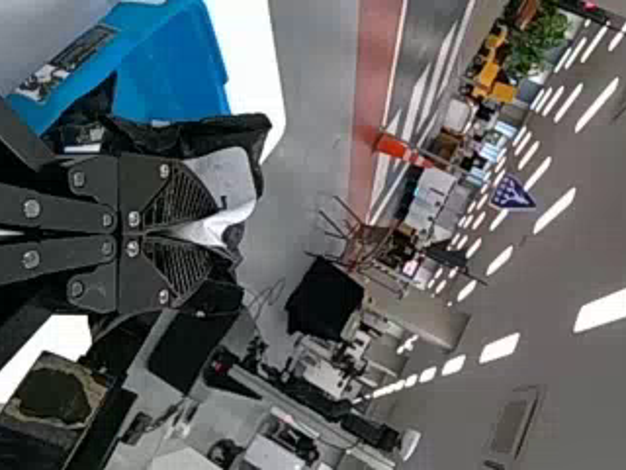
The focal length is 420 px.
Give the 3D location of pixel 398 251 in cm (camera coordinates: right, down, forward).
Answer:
(169.6, 33.0, 830.0)

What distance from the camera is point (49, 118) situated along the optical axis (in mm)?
318

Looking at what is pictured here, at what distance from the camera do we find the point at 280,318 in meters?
4.90

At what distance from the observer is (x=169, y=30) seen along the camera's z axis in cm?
41.6

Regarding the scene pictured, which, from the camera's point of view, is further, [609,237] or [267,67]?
[609,237]

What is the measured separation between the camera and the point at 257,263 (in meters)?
3.49

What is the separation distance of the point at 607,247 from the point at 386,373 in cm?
445.7

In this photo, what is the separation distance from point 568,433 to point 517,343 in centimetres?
164.8

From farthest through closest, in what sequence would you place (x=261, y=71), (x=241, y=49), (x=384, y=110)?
(x=384, y=110), (x=261, y=71), (x=241, y=49)

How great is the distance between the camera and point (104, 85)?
14.14 inches

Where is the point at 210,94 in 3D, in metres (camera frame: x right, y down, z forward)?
(-0.116, -0.159, 0.490)

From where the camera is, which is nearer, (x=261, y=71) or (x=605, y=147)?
(x=261, y=71)

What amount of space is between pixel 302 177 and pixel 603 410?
2.73 meters

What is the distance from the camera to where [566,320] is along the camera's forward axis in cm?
376.3

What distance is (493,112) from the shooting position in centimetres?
880.8

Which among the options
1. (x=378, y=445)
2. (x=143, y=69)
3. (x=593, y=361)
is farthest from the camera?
(x=593, y=361)

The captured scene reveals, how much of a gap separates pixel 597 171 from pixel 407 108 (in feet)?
8.02

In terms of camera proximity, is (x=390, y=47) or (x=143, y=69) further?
(x=390, y=47)

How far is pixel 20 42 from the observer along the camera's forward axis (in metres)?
0.34

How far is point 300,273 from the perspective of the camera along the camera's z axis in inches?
188.66

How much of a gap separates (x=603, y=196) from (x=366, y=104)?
2.77m

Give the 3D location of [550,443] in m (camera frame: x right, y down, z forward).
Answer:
(1.810, 1.593, 3.066)

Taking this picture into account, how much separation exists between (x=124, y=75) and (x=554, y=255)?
17.310 feet
